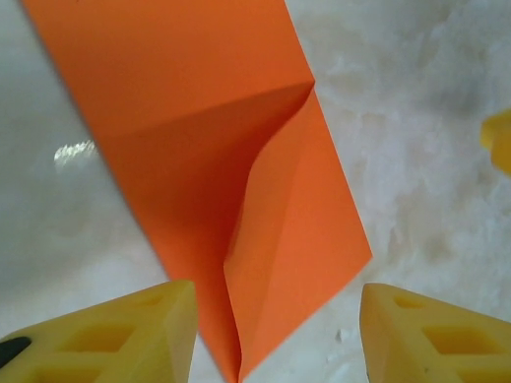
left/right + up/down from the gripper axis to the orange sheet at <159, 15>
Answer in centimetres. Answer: left: 4.3 centimetres and up: 5.8 centimetres
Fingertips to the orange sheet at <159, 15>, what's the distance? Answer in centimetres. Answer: roughly 10.3 centimetres
